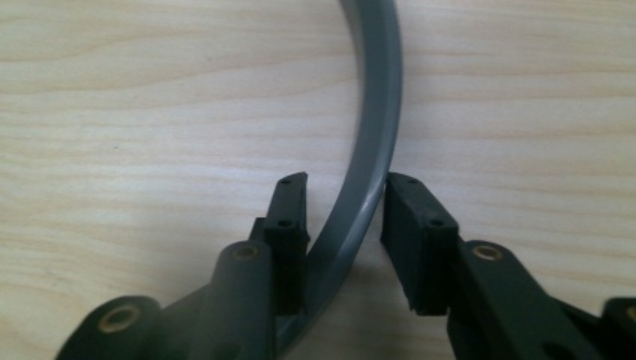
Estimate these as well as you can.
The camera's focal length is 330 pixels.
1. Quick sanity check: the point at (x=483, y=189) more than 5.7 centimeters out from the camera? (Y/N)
Y.
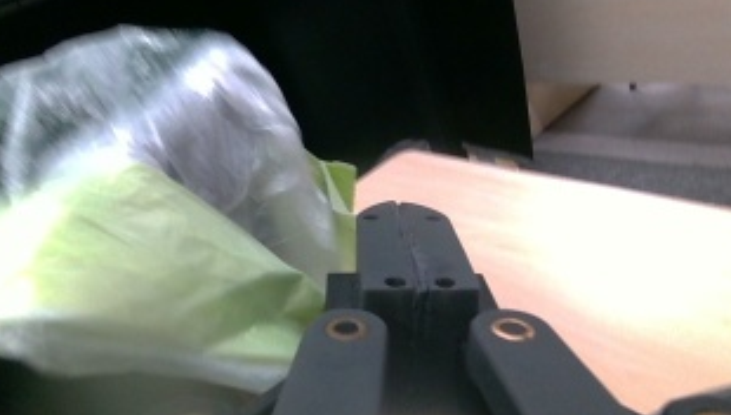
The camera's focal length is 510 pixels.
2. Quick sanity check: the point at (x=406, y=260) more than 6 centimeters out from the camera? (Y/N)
Y.
